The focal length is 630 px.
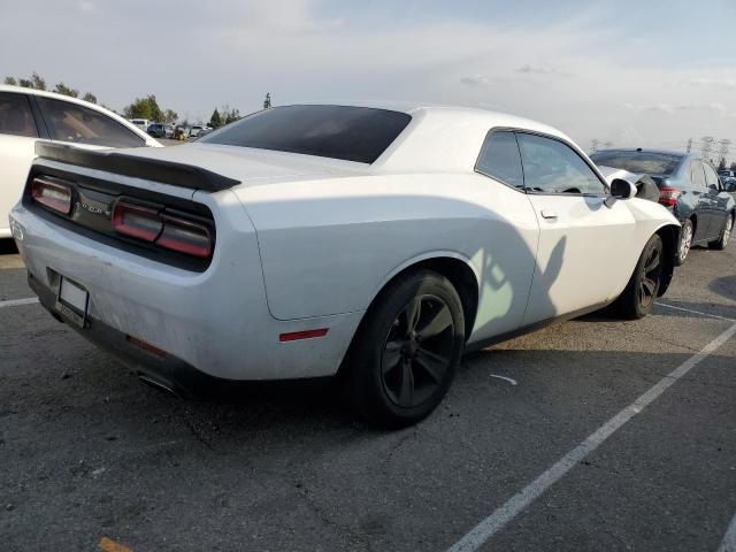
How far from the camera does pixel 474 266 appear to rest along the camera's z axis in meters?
3.03

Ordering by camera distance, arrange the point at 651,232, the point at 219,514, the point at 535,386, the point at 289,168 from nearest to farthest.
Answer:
the point at 219,514 → the point at 289,168 → the point at 535,386 → the point at 651,232

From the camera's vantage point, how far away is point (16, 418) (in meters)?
2.76

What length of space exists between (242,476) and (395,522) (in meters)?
0.63

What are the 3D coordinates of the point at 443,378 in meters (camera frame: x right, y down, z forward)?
(0.37, 0.50, 3.08)

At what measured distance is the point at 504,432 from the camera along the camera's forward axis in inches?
120

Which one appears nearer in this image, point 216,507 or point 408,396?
point 216,507

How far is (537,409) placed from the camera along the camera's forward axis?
3361 mm

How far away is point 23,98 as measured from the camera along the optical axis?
19.2ft

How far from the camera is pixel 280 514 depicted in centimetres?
224

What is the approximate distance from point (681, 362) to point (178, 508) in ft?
11.6

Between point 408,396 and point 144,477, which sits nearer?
point 144,477

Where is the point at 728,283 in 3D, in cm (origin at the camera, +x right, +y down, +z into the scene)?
(426, 9, 747)

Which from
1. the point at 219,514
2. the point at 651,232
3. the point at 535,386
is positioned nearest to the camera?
the point at 219,514

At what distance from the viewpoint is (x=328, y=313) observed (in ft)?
7.92

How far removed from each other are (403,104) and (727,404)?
255cm

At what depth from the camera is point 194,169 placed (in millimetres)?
2205

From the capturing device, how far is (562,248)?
11.9ft

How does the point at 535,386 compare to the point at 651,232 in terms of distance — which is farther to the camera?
the point at 651,232

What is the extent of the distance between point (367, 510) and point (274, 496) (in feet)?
1.15

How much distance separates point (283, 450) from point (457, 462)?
746 millimetres

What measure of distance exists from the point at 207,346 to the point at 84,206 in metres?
1.00

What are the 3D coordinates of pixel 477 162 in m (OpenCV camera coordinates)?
(0.56, -0.58, 3.24)
